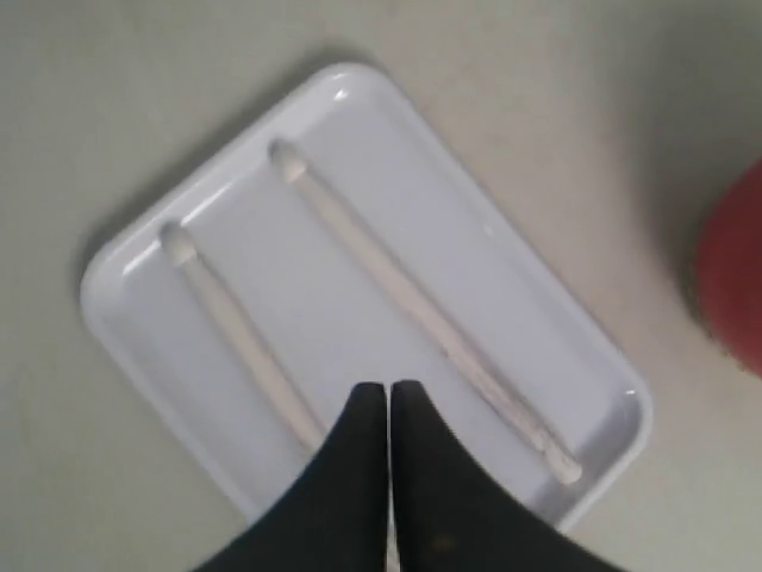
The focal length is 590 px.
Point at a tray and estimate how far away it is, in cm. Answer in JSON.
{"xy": [335, 310], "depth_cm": 31.2}
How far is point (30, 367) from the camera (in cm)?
29.5
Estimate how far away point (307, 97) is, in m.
0.318
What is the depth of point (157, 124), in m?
0.312
